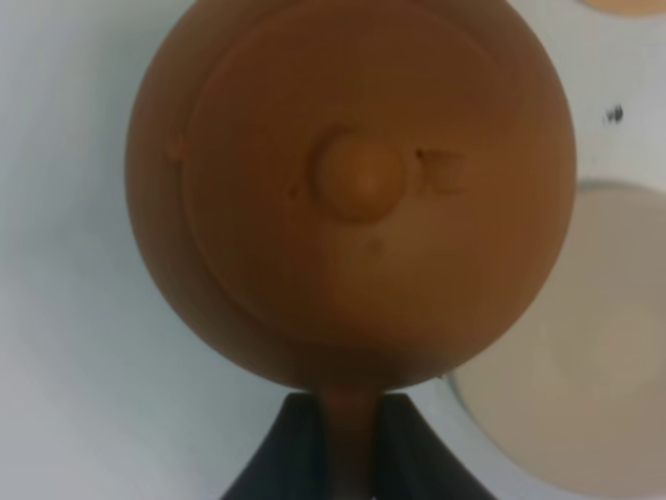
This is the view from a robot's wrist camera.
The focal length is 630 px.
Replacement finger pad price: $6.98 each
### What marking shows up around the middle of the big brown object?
There's a small round circle near its middle.

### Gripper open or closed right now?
It looks closed on the narrow brown part at the bottom.

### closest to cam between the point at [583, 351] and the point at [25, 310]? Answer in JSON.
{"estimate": "point at [583, 351]"}

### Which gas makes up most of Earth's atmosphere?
Nitrogen makes up most of Earth's atmosphere.

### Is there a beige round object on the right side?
Yes, partly cut off.

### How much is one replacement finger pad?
One replacement finger pad is $6.98.

